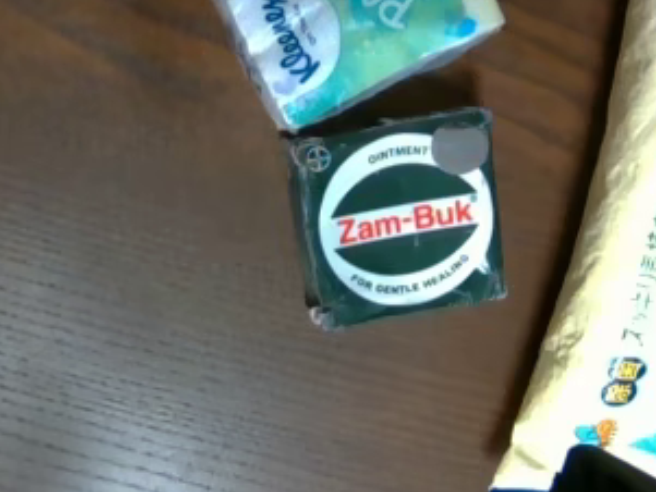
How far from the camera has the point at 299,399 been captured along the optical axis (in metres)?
0.26

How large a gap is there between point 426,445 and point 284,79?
0.15m

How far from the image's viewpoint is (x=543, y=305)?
275mm

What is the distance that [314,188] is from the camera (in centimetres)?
22.4

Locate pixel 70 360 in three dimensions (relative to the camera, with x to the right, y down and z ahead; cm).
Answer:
(-9.3, 4.1, 24.4)

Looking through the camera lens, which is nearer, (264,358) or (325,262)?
(325,262)

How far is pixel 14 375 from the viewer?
0.24 metres

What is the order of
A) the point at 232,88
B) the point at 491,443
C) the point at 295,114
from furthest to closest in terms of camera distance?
1. the point at 491,443
2. the point at 232,88
3. the point at 295,114

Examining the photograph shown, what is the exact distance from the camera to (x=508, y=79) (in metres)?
0.26

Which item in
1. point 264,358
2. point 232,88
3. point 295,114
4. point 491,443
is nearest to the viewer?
point 295,114

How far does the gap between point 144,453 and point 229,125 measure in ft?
0.41

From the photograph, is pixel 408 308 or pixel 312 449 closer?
pixel 408 308

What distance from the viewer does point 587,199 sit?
0.827 feet

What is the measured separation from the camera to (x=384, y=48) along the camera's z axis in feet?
0.70

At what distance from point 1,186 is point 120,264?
0.05 meters

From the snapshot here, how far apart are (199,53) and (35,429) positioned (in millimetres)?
148

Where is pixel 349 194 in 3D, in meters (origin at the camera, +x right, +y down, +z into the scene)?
(0.006, -0.016, 0.227)

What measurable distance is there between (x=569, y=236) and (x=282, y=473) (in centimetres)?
13.6

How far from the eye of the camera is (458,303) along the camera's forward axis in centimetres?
24.1

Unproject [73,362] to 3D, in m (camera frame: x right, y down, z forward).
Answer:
(-0.092, 0.042, 0.244)

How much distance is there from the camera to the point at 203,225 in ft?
0.80

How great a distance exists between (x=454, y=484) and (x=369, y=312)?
3.63 inches

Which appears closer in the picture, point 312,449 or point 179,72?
point 179,72
